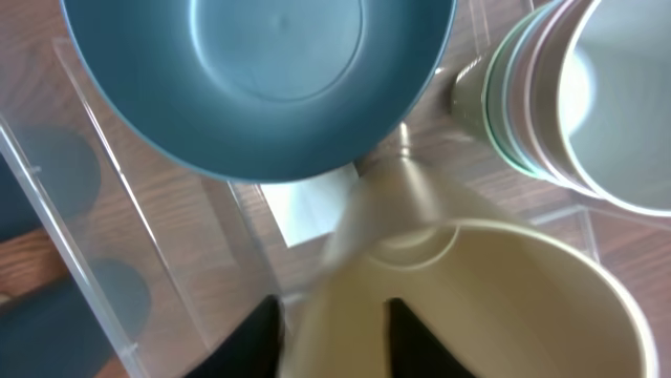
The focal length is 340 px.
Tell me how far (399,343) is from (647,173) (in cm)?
12.3

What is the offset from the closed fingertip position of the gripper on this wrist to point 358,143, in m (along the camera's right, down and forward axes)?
(0.011, -0.057, 0.072)

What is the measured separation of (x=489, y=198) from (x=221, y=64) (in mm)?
206

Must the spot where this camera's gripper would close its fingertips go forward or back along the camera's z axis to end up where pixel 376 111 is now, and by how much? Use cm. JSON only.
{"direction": "forward", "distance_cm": 8.5}

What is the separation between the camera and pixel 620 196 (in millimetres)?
110

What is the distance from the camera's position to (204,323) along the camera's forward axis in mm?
292

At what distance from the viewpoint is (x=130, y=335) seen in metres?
0.299

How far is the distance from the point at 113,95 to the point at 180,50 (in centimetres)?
5.9

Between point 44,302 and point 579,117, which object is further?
point 44,302

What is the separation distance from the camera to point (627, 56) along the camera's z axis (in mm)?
142

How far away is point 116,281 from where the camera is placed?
11.34 inches

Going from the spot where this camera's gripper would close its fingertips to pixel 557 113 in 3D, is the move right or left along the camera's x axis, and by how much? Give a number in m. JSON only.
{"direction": "right", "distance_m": 0.066}

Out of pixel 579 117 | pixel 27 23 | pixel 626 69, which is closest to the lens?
pixel 626 69

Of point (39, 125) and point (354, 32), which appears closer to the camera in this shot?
point (354, 32)

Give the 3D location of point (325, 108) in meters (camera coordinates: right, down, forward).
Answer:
(-0.007, -0.050, 0.208)

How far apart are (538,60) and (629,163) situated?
0.067 metres

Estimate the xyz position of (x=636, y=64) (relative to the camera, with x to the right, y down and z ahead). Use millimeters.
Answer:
(125, -53, 141)

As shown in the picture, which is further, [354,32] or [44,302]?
[44,302]

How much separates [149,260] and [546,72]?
0.980 ft

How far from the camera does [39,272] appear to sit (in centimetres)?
29.1

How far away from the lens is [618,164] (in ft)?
0.461

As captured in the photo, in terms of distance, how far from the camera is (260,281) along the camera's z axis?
0.279 m

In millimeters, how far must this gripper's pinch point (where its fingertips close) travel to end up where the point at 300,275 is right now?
185

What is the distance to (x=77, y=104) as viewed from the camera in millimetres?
256

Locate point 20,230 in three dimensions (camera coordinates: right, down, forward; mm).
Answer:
(-265, 33, 281)

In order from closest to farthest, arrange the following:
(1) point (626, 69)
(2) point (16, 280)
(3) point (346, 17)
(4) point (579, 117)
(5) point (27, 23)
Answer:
1. (1) point (626, 69)
2. (4) point (579, 117)
3. (3) point (346, 17)
4. (5) point (27, 23)
5. (2) point (16, 280)

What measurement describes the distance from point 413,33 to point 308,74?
0.069 meters
